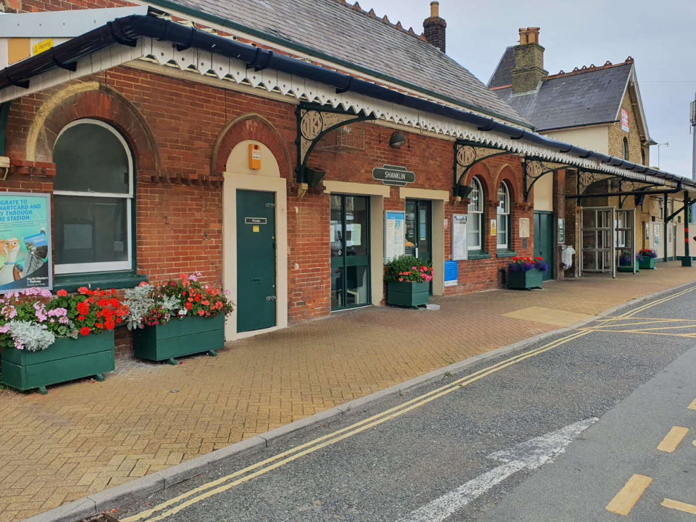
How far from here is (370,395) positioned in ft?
18.8

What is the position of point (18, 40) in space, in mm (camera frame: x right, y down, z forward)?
(-3242, -2173, 5161)

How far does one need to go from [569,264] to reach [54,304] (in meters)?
17.2

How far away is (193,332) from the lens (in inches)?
277

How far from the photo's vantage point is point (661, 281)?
18.3 m

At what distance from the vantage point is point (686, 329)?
32.2 feet

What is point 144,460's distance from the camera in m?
4.08

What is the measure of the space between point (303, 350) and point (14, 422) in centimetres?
374

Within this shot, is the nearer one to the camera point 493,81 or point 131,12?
point 131,12

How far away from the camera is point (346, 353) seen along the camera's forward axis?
750 cm

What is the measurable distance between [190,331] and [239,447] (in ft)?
9.74

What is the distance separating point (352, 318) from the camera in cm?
1021

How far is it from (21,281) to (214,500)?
3797mm

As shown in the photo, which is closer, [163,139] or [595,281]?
[163,139]

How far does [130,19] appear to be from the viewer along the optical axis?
391cm

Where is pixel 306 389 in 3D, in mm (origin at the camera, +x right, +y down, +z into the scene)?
(-456, 1415, 5905)

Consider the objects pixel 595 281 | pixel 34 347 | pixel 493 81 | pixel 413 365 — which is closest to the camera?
pixel 34 347

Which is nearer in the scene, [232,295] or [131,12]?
[131,12]

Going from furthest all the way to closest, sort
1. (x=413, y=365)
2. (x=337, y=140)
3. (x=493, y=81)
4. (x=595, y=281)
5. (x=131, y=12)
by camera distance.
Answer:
(x=493, y=81) > (x=595, y=281) > (x=337, y=140) > (x=413, y=365) > (x=131, y=12)

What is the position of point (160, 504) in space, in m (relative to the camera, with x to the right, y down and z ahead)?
(-1.26, 1.64, 3.59)

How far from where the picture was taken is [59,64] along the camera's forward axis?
177 inches

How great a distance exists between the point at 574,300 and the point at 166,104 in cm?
1063

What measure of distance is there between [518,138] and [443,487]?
7628 mm
